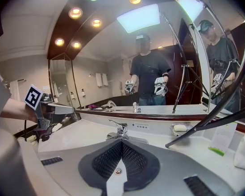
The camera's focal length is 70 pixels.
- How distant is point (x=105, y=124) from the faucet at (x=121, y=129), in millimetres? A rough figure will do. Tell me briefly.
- It comes to 284 millimetres.
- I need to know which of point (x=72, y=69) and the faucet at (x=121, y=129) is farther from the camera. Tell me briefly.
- Point (x=72, y=69), it's more distant.
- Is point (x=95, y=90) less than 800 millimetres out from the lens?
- No.
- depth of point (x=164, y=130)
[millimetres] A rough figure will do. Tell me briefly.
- It's 306 millimetres away.
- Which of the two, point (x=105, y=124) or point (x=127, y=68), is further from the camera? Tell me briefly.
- Point (x=127, y=68) is the more distant one.
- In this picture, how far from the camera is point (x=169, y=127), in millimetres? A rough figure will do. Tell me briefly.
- It's 288 millimetres away.
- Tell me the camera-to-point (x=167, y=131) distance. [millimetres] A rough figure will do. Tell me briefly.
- I'd estimate 296 millimetres.
